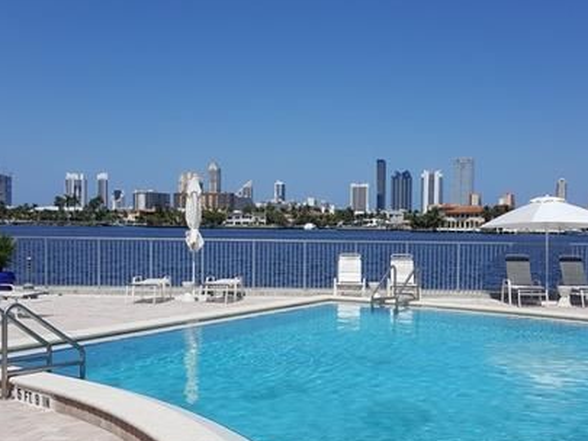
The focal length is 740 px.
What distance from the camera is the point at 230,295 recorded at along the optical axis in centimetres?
1504

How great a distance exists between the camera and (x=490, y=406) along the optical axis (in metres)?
7.11

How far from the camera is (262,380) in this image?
8.18m

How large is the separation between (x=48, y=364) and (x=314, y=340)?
481 centimetres

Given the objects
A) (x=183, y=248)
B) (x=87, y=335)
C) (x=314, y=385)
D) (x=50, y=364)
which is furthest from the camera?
(x=183, y=248)

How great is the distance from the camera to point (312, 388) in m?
7.88

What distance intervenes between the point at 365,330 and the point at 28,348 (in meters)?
5.37

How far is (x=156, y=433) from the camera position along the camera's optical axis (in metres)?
4.71

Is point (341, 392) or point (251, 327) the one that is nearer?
point (341, 392)

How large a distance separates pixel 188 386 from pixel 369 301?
754 centimetres

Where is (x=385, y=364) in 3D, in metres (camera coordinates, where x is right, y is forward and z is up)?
(1.13, 9.10, -1.79)

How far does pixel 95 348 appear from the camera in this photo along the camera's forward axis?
934cm

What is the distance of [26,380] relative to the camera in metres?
6.20

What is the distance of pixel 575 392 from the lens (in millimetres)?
7723

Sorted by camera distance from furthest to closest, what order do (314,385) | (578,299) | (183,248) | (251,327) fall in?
(183,248) → (578,299) → (251,327) → (314,385)

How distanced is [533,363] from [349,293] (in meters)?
6.57

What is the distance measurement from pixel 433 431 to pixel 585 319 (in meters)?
7.34

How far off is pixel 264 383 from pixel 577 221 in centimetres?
911

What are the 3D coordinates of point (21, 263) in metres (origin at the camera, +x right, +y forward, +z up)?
(-11.87, 32.32, -1.88)

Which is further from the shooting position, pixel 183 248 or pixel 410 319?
pixel 183 248

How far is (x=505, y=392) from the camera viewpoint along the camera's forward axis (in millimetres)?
7680

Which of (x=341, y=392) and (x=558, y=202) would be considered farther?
(x=558, y=202)

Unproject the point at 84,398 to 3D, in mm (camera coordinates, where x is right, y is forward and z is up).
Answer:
(-1590, 5606, -1355)
